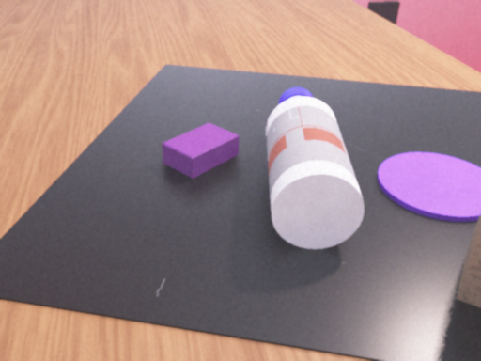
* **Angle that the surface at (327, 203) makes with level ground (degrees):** 90
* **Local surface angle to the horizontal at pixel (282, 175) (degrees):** 52
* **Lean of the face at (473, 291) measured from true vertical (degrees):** 0
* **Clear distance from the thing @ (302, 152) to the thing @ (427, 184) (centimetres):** 3
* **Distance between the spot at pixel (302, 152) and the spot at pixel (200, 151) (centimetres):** 10
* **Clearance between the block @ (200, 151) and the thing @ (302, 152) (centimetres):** 2
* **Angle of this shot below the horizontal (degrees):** 32
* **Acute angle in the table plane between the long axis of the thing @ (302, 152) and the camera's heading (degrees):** 0
